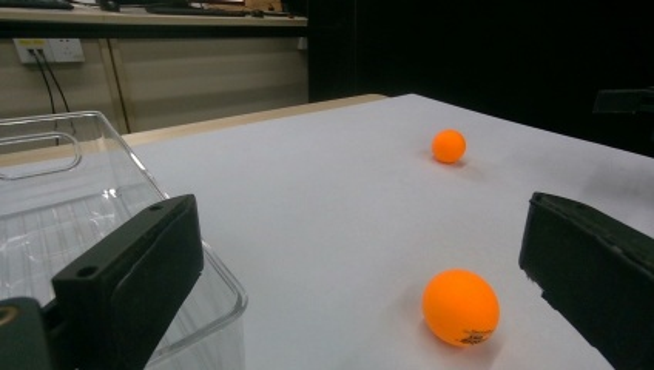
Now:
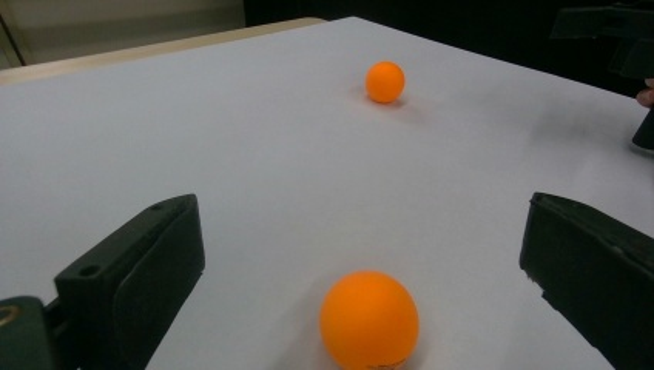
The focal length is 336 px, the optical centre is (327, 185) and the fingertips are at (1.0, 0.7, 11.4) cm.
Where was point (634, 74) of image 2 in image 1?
out of view
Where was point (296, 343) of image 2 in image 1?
[399, 324]
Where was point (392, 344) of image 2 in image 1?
[482, 316]
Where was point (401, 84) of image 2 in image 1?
[463, 148]
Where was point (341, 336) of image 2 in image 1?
[442, 309]
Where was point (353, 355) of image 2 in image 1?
[452, 323]
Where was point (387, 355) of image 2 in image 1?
[479, 324]
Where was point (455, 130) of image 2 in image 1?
[513, 186]
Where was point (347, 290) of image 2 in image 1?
[444, 279]
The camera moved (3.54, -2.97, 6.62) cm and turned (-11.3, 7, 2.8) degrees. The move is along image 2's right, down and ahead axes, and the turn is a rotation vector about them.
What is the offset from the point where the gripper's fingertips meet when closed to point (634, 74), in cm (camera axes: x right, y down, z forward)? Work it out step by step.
In image 1: out of view, so can't triangulate
Estimated depth ≈ 21.7 cm
Right of the camera ≈ 20.0 cm
Down from the camera ≈ -7.2 cm
From the fingertips = (right, down, depth) - fingertips = (20.0, -7.2, 21.7) - (1.0, 0.7, 11.4) = (19.0, -7.9, 10.3) cm
Is that point where the fingertips would close? no
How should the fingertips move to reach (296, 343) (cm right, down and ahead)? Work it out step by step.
In image 1: (399, 324)
Lens distortion: small
Without the rotation = (399, 324) rotated by (11.3, -7, -2.8) degrees = (359, 247)
Shift in y = 247 - 343 = -96 px
Pixels from centre = 247 - 185 = 62 px
Depth = (focal length × move down - pixels from centre × move ahead) / shift = (336 × (-2.97) - 62 × 6.62) / (-96) = (-997.92 - 410.44) / (-96) = -1408.36 / (-96) = 14.7 cm
Right of the camera = (x - centre x) × depth / focal length = (296 - 327) × 14.7 / 336 = -1.4 cm
Down from the camera = (y - centre y) × depth / focal length = (343 - 185) × 14.7 / 336 = 6.9 cm
From the fingertips = (right, down, depth) - fingertips = (-1.4, 6.9, 14.7) - (1.0, 0.7, 11.4) = (-2.4, 6.2, 3.3) cm
Is that point where the fingertips would close? no
